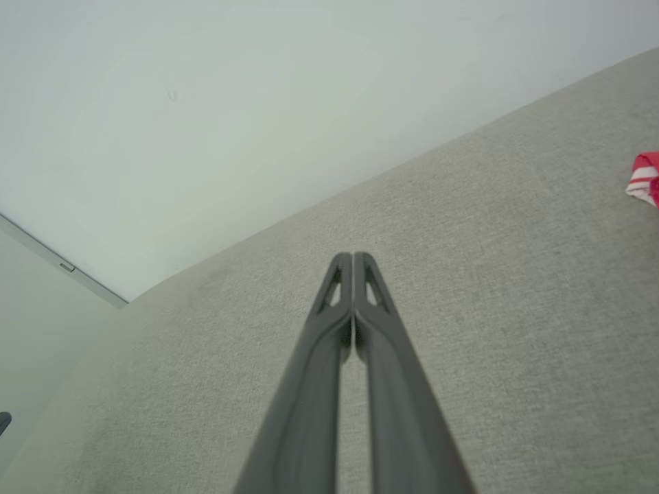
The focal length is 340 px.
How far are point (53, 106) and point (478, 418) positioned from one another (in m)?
0.914

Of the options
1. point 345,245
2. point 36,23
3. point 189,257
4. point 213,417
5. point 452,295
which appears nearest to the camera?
point 452,295

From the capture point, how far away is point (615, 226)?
8.29 inches

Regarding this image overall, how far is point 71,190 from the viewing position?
2.740ft

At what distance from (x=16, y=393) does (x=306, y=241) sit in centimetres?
94.3

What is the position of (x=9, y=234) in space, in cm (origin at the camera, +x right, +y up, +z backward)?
(-88.4, 3.5, -93.8)

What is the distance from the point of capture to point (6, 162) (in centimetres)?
81.1

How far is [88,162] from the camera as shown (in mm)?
771

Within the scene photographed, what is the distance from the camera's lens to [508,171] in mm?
311

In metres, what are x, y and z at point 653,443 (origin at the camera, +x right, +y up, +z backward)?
(0.147, -0.090, -0.137)

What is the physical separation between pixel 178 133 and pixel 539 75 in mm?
673

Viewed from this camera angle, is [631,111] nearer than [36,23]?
Yes

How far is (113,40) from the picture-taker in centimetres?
59.4

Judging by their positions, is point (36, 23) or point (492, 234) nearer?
point (492, 234)

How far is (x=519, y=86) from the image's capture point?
533 mm

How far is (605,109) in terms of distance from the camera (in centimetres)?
30.0

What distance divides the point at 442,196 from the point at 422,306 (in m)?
0.138

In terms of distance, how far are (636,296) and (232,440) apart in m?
0.300

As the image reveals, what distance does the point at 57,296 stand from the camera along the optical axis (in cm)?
98.6

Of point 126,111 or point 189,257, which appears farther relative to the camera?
point 189,257

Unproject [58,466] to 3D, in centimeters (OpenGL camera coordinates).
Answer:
(-32.0, -26.0, -39.6)

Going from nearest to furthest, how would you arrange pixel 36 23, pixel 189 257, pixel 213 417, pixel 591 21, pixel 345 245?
pixel 213 417
pixel 345 245
pixel 591 21
pixel 36 23
pixel 189 257

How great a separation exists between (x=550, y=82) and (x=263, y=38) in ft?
1.576
